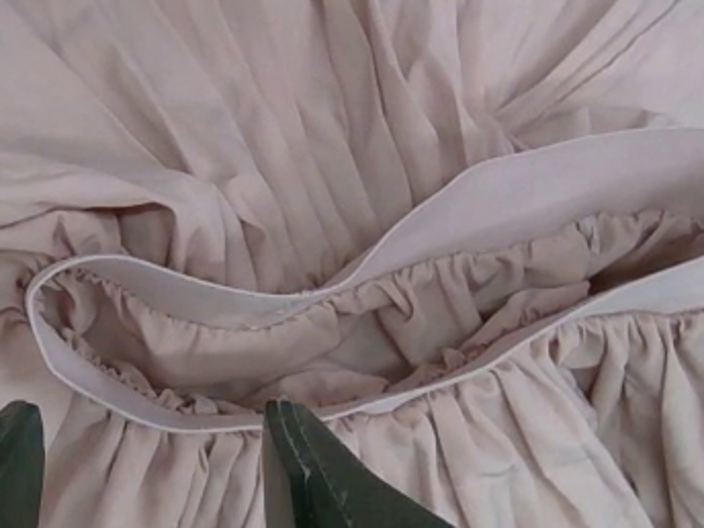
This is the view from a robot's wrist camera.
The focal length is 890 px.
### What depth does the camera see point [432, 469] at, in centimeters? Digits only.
29.2

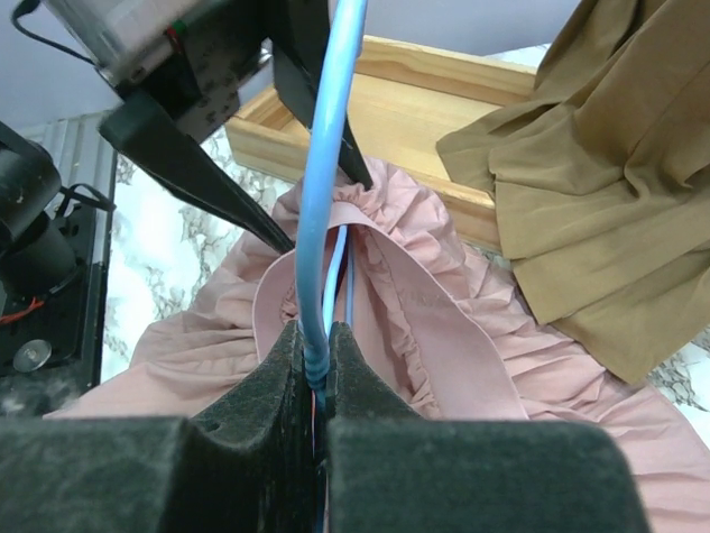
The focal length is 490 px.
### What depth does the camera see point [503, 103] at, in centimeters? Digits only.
57.4

